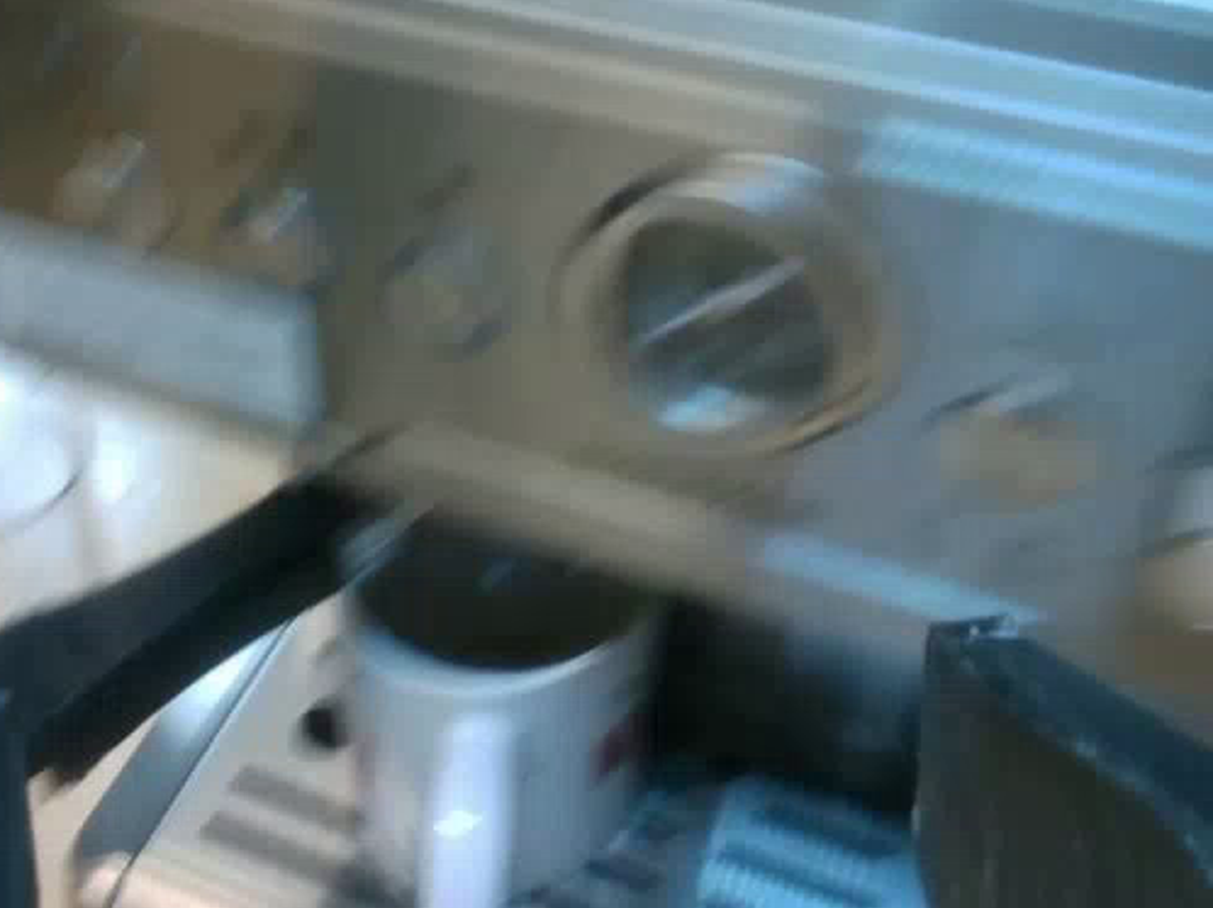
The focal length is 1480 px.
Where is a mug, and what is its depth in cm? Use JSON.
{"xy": [500, 658], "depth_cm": 33.8}
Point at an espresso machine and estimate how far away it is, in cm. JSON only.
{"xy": [690, 208], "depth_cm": 20.0}
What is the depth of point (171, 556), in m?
0.293
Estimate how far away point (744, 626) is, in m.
0.408
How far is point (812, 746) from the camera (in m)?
0.423
